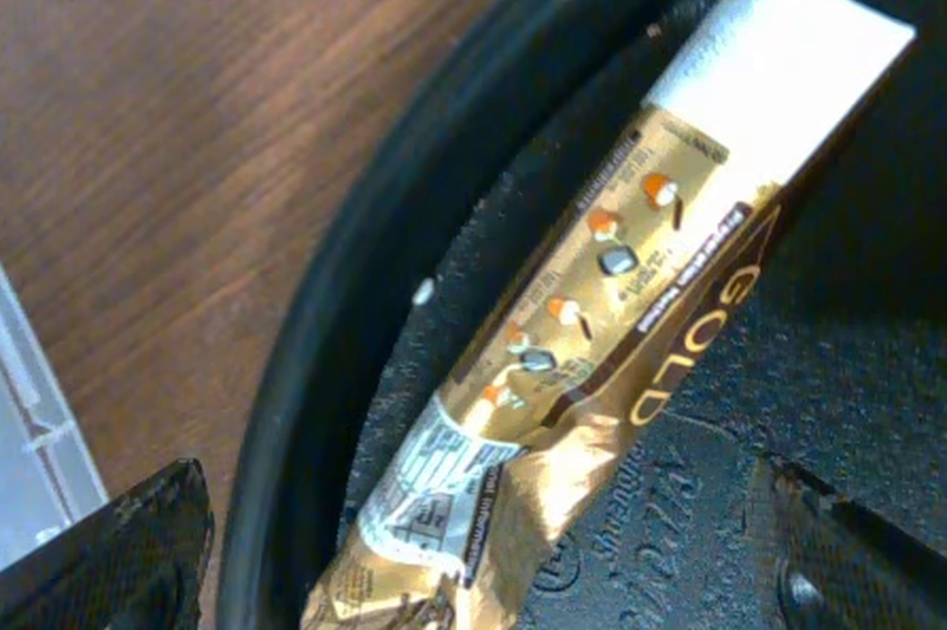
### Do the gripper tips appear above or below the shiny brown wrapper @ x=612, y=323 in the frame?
below

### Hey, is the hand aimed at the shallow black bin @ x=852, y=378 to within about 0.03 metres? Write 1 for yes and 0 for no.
0

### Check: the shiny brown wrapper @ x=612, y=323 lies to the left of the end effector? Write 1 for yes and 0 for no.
0

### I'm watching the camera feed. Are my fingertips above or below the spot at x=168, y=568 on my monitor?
above

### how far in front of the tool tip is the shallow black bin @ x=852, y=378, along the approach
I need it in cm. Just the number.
2.5

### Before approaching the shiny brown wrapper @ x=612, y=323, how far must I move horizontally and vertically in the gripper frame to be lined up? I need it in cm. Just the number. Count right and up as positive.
[1.8, 2.2]

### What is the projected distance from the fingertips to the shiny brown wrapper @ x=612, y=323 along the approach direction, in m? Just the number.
0.009

